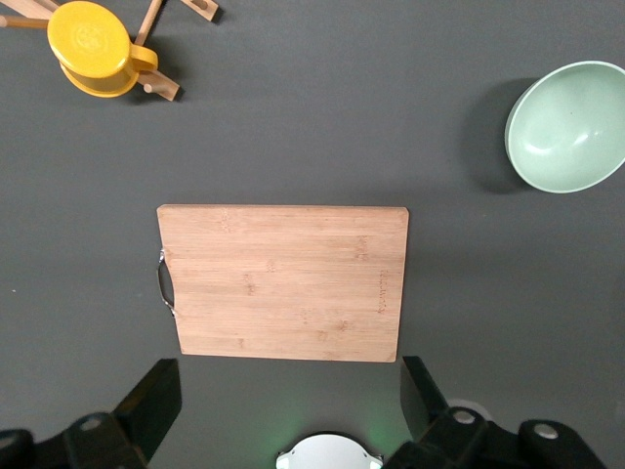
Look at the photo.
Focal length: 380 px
Q1. Please check if the cutting board's width goes beyond 60 centimeters.
Options: No | Yes
A1. No

Q2. Find the depth of the green bowl.
Options: 21.2 centimeters | 43.3 centimeters
A2. 43.3 centimeters

